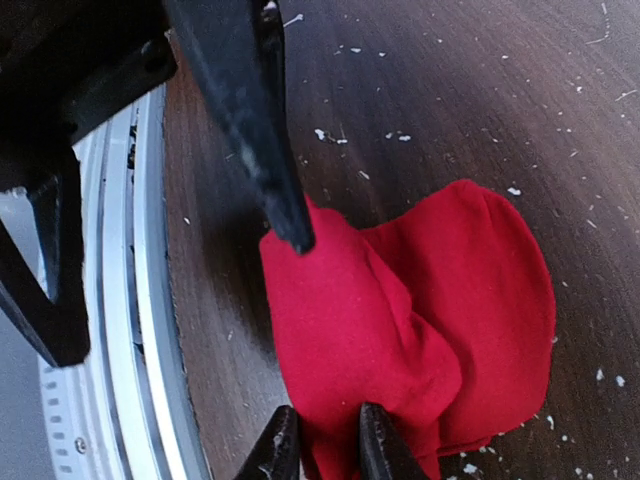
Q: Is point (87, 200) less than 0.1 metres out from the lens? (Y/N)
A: N
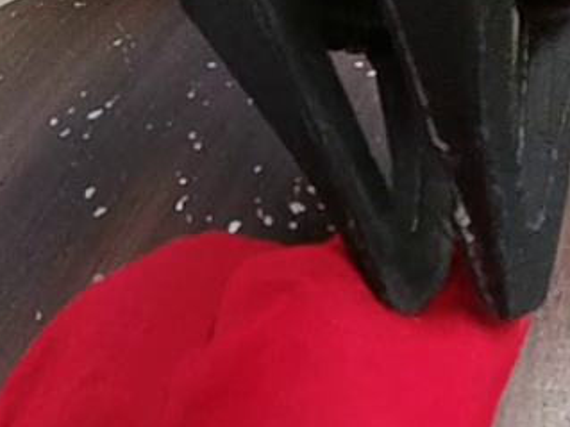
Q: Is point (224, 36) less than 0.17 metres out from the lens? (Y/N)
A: Y
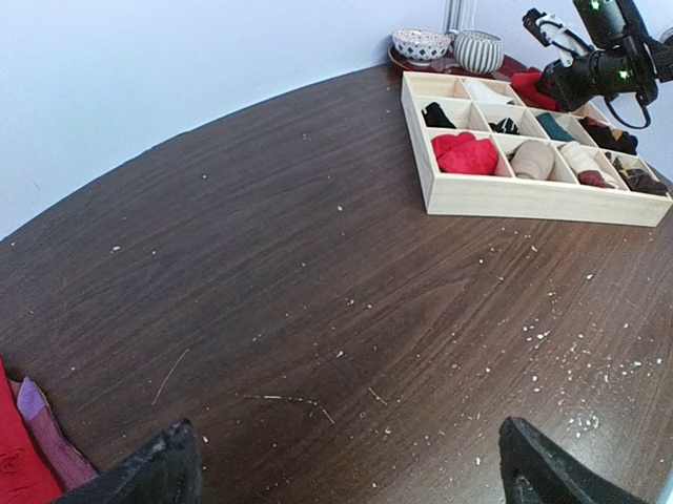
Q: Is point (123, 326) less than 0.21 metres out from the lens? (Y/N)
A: N
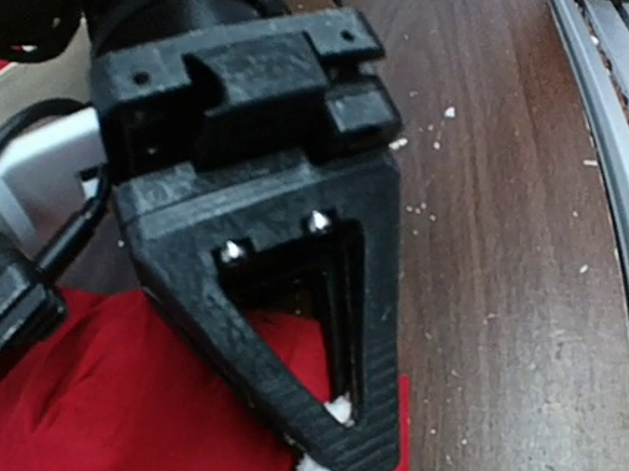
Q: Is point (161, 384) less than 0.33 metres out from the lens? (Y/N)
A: Y
